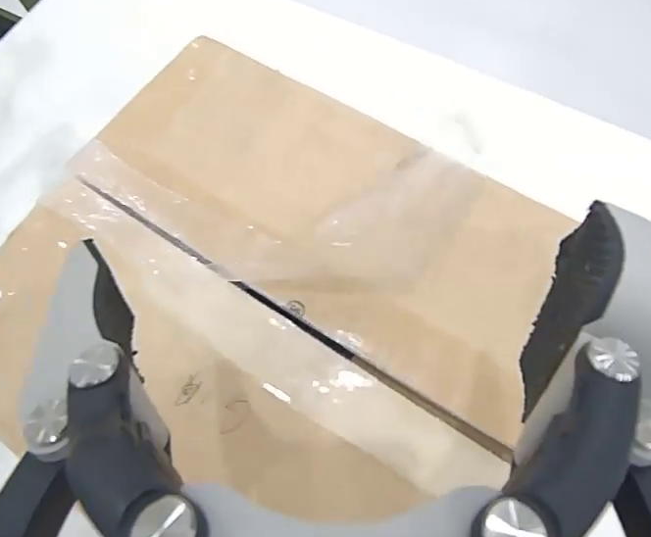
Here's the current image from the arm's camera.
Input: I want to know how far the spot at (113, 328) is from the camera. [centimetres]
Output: About 10.5 cm.
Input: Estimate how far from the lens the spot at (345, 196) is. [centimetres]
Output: The depth is 25.0 cm.
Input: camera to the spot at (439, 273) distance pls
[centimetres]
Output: Somewhere near 23.4 cm.
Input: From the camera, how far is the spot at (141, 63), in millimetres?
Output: Looks like 491 mm.
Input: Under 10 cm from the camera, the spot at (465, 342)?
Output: No
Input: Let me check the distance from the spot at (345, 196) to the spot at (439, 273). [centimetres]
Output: ~6.5 cm
